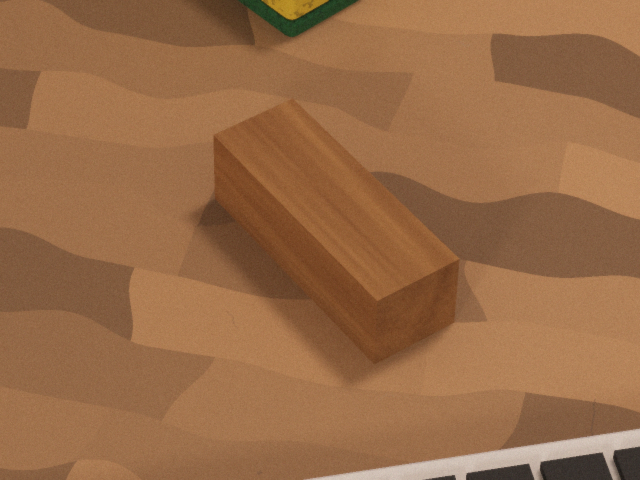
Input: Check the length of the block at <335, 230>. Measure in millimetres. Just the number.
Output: 82
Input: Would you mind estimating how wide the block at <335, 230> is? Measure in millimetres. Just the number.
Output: 36
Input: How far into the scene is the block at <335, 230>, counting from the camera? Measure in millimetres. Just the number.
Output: 610
